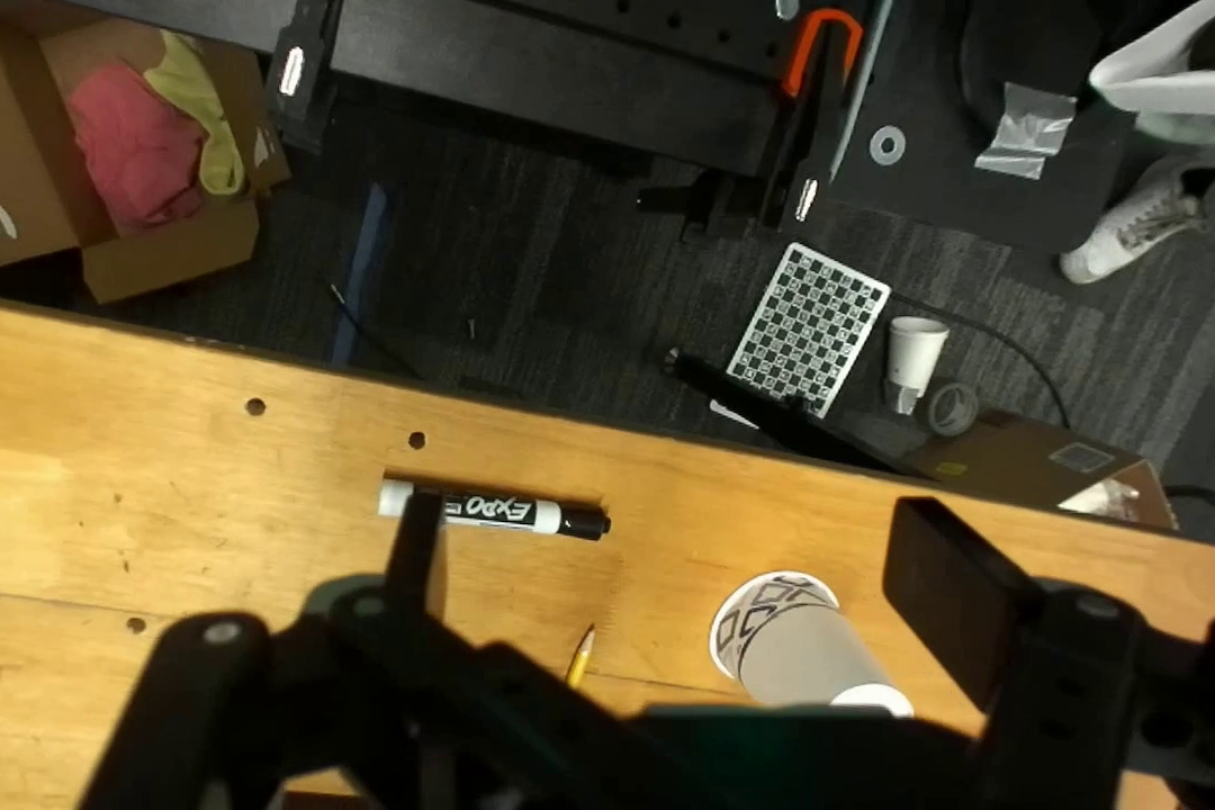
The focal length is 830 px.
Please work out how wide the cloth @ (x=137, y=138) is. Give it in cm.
About 14.4 cm.

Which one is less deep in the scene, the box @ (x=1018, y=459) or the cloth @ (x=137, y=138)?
The cloth is the nearer one.

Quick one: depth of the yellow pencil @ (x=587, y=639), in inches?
The yellow pencil @ (x=587, y=639) sits about 18.0 in away.

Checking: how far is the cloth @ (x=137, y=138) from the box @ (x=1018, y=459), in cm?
approx 133.2 cm

